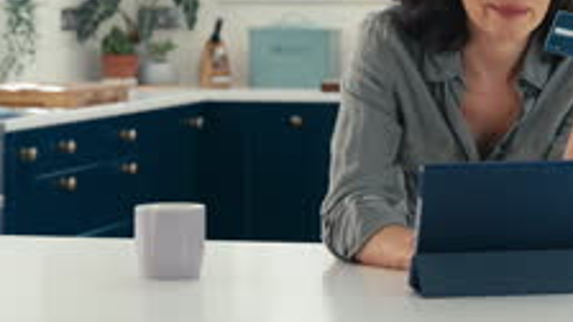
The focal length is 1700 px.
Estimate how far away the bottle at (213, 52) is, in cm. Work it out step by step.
Endpoints: (218, 16), (220, 87)
Physical size: about 28.8 cm
Size in the image = sqrt((220 - 218)^2 + (87 - 16)^2) = 71 px
Depth = focal length * physical size / size in the image = 1700 * 28.8 / 71 = 689.6 cm
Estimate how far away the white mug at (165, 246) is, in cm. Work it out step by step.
Endpoints: (169, 202), (169, 280)
Physical size: about 9.5 cm
Size in the image = 280 - 202 = 78 px
Depth = focal length * physical size / size in the image = 1700 * 9.5 / 78 = 207.1 cm
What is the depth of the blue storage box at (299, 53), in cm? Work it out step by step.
Endpoints: (247, 56), (339, 56)
Physical size: about 37.6 cm
Size in the image = 339 - 247 = 92 px
Depth = focal length * physical size / size in the image = 1700 * 37.6 / 92 = 694.8 cm
